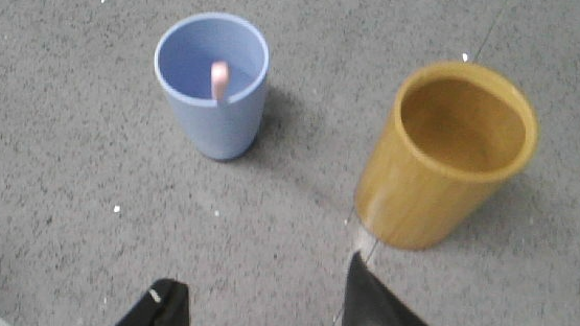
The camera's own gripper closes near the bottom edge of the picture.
Input: from the fingertips, is the cup at [460, 132] under 20 centimetres away
Output: No
